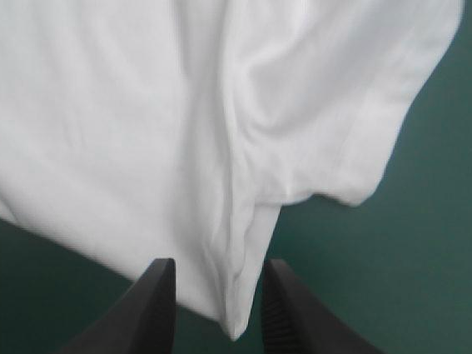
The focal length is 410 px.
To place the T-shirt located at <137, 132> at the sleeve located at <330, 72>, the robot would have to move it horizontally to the right in the image.
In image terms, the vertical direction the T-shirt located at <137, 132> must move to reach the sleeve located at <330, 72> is up.
